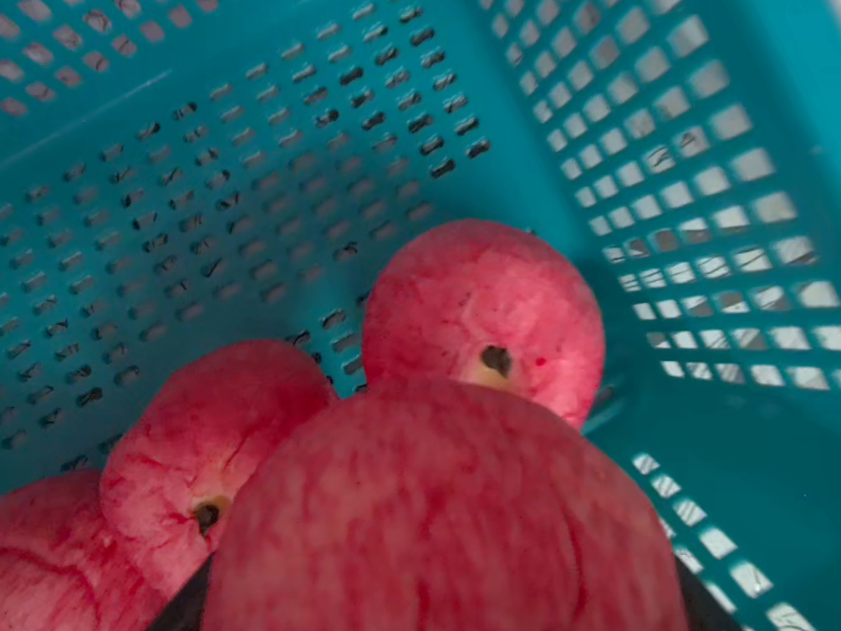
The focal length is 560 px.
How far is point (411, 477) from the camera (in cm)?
6.8
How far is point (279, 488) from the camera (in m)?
0.071
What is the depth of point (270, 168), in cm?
20.3
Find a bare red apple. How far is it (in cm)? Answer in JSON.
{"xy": [442, 620], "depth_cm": 5.9}
